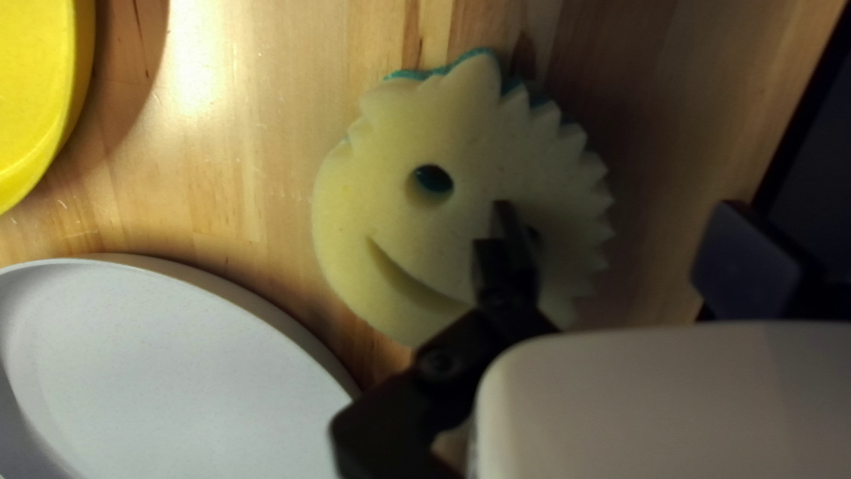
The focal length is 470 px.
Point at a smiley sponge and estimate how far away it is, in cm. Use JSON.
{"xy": [453, 147], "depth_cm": 13.9}
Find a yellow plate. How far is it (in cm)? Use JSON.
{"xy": [45, 25], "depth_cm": 17.3}
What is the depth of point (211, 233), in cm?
21.2
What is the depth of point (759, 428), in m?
0.062
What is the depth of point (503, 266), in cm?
12.5
